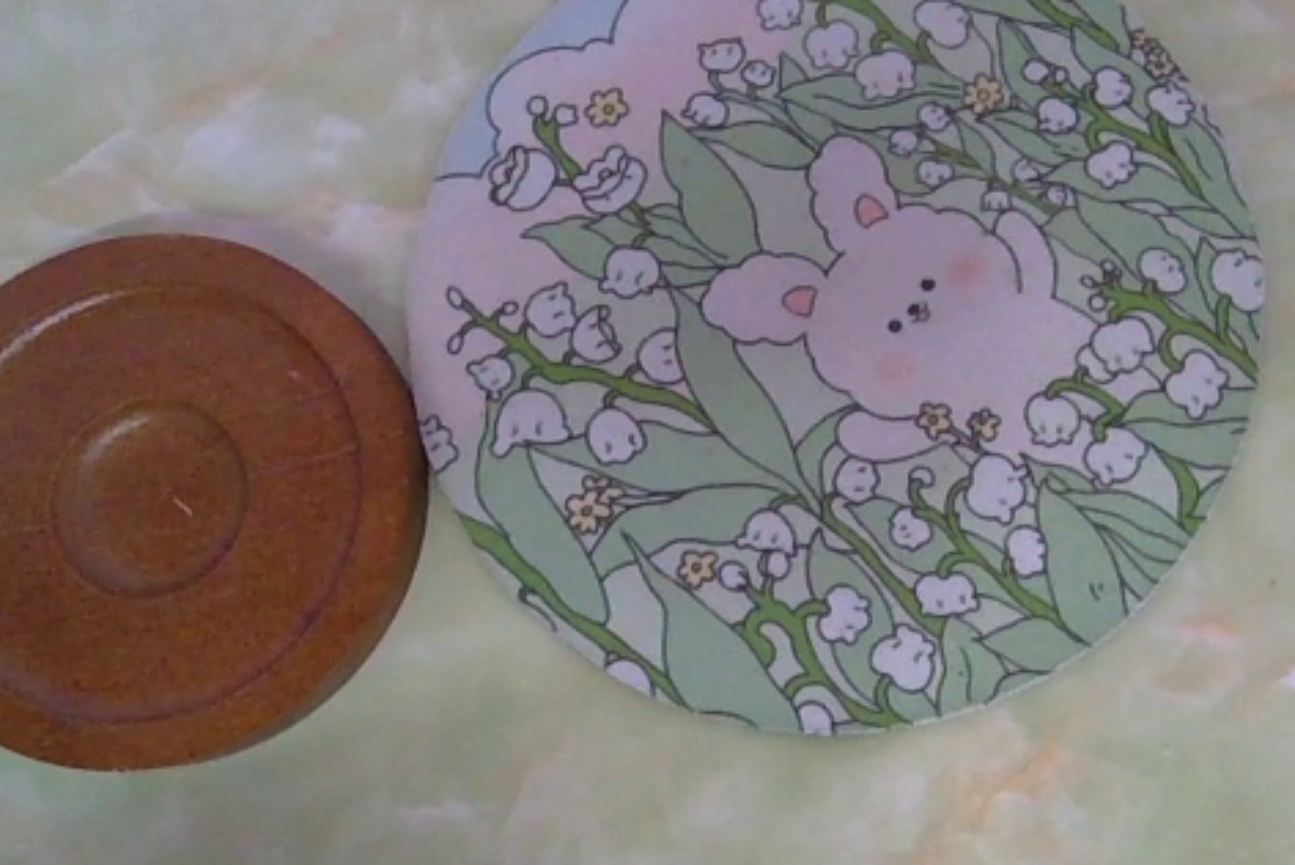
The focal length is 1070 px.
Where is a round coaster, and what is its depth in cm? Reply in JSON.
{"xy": [840, 275], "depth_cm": 22.4}
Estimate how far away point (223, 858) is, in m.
0.211
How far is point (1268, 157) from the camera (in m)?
0.229
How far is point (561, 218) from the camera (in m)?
0.228
